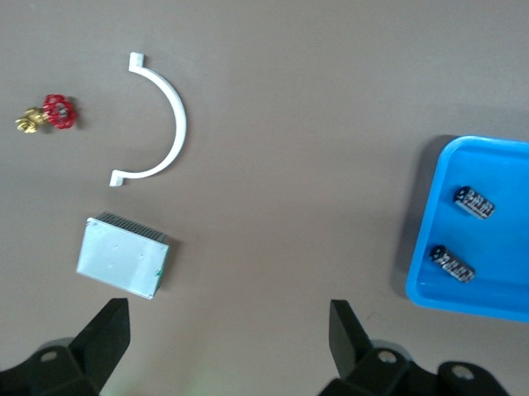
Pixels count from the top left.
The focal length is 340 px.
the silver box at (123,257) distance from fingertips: 16.1 inches
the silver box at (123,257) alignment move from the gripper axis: 7.4 inches to the left, 3.0 inches down
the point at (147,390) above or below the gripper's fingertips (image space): below
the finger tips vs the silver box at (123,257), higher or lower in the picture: lower
